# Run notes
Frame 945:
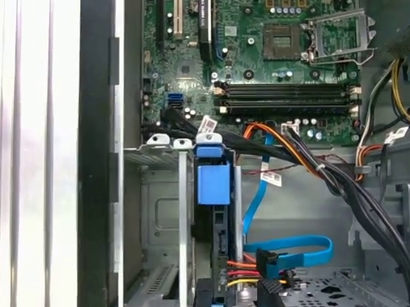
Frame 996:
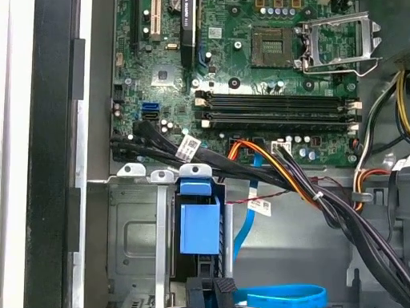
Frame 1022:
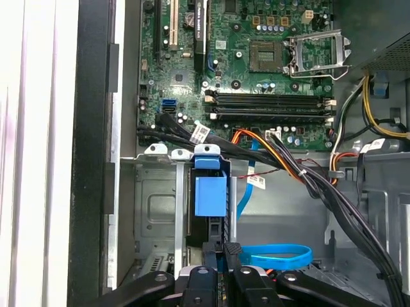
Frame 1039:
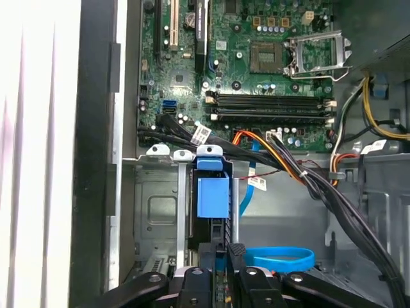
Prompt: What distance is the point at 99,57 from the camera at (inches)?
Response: 6.0

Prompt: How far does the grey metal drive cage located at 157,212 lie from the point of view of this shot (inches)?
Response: 12.5

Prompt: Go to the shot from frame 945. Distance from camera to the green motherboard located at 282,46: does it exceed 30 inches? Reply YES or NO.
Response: NO

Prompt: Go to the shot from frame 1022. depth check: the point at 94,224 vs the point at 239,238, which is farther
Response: point at 239,238

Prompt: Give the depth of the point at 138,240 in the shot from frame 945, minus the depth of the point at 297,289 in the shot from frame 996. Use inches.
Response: 5.2

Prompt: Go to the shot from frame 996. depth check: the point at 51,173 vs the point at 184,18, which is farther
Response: point at 184,18

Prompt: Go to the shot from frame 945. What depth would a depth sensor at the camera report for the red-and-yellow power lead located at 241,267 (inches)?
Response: 8.2

